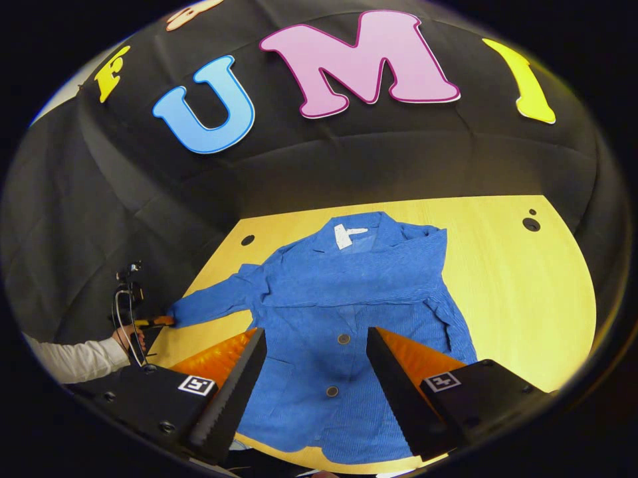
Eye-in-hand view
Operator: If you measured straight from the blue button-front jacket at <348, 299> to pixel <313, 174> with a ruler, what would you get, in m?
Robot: Around 0.389 meters.
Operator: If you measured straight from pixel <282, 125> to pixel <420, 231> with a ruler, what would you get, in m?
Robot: Around 0.438 meters.
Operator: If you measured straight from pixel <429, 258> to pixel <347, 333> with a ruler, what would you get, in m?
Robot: Around 0.226 meters.
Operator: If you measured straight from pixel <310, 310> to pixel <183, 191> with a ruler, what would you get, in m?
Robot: Around 0.670 meters.
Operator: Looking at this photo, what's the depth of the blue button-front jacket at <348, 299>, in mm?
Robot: Around 390 millimeters.
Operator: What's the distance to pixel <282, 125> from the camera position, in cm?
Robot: Around 45.1 centimeters.
